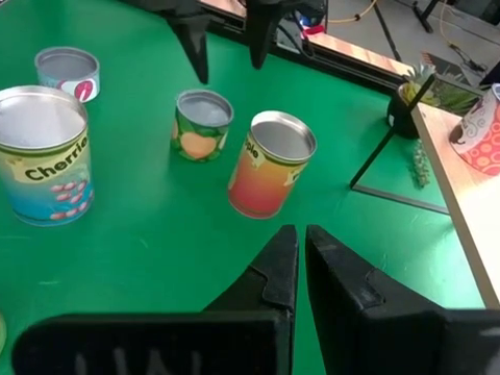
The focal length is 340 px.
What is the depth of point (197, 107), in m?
0.386
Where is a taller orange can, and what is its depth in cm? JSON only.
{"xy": [273, 161], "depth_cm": 31.3}
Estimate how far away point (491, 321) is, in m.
0.036
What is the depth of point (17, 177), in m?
0.241
